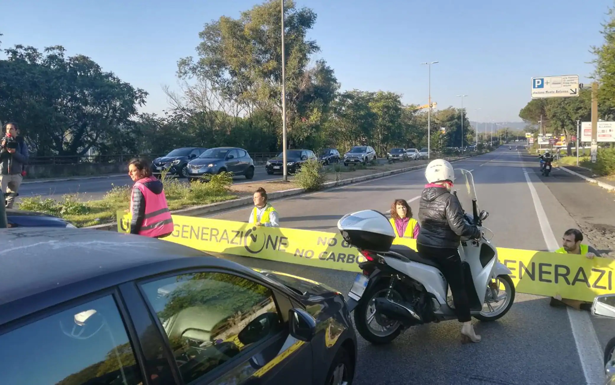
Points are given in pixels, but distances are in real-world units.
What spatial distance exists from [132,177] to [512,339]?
4.39 metres

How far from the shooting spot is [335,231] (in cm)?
1069

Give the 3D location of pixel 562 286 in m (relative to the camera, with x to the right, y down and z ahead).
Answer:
(2.96, 1.10, 5.75)

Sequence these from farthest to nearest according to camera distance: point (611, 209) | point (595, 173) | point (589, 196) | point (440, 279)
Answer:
1. point (595, 173)
2. point (589, 196)
3. point (611, 209)
4. point (440, 279)

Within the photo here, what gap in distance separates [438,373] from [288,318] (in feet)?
6.31

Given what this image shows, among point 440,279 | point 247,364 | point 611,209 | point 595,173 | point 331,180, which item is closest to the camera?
point 247,364

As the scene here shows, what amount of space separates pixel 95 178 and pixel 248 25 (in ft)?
80.2

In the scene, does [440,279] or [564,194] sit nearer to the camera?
[440,279]

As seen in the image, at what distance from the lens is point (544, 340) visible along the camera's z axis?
4762mm

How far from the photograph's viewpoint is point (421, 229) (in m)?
4.62

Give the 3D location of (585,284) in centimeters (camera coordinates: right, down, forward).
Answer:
(316, 105, 562)

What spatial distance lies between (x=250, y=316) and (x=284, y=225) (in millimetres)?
9064

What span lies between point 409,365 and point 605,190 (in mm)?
19556

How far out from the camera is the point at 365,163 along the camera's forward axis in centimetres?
3712

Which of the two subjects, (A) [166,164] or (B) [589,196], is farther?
(A) [166,164]

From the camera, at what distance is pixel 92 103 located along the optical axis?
3133 cm

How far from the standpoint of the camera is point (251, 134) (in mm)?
44375

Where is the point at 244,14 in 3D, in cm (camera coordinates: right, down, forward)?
(-589, -1656, 4622)

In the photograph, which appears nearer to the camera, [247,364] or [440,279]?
[247,364]

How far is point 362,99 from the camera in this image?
189ft

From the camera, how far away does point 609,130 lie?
34156 mm

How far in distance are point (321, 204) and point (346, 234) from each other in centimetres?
1136

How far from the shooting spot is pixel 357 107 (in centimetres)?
5578
